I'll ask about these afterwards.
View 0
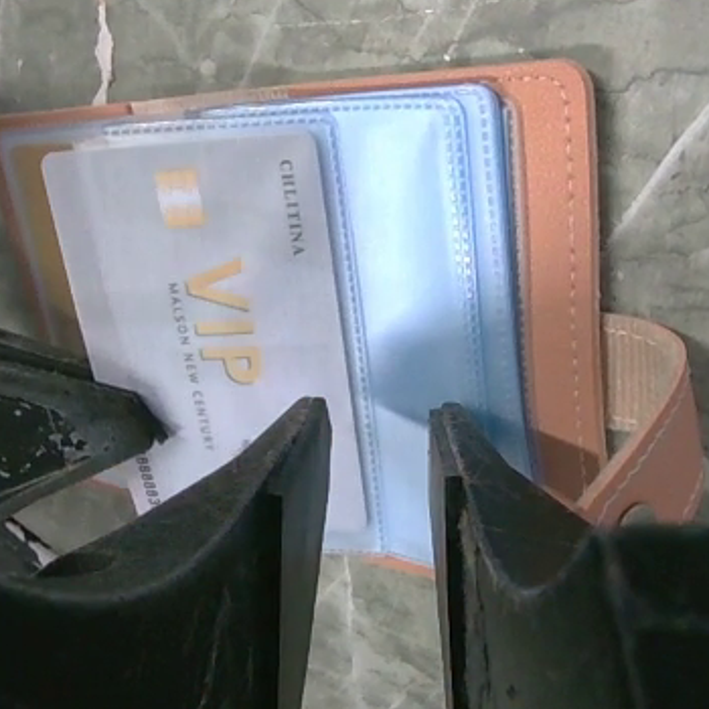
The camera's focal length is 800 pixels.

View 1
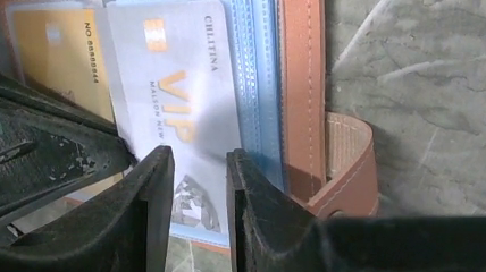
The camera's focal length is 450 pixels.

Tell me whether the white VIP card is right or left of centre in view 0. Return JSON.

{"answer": "left"}

